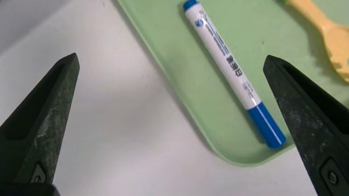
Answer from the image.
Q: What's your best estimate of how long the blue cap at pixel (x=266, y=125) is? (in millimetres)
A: 38 millimetres
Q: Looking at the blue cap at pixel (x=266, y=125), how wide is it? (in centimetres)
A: 1.6 centimetres
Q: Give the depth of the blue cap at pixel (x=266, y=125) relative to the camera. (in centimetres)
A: 20.5 centimetres
